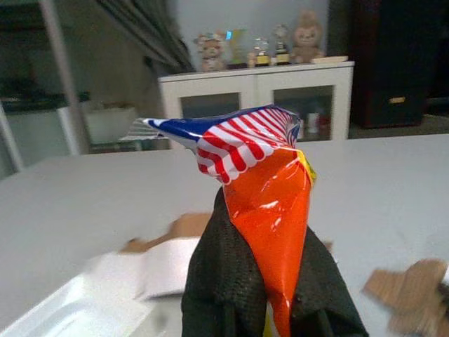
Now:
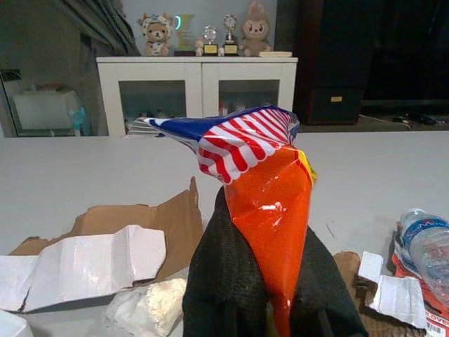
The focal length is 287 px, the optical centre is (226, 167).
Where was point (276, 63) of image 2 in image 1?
[330, 68]
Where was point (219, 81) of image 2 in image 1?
[272, 91]
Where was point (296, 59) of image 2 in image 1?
[352, 63]
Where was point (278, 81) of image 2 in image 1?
[332, 86]
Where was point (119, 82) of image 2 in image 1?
[179, 98]
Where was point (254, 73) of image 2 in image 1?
[308, 80]
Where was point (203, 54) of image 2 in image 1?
[255, 65]
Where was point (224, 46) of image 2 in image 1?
[276, 56]
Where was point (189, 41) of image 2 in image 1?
[242, 54]
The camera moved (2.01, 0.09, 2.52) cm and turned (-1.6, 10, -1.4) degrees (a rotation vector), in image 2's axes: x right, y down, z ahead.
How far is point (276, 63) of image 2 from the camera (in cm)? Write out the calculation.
Same point in image 1: (330, 68)
Lens distortion: small
Without the rotation = (330, 68) rotated by (1.6, -10, 1.4) degrees = (279, 66)
Parallax in x = 279 - 276 = 3 px, too small to triangulate
Depth ≈ 104.7 cm
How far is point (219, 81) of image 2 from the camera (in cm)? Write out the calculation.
Same point in image 1: (272, 91)
Lens distortion: small
Without the rotation = (272, 91) rotated by (1.6, -10, 1.4) degrees = (224, 84)
Parallax in x = 224 - 219 = 5 px, too small to triangulate
Depth ≈ 106.2 cm
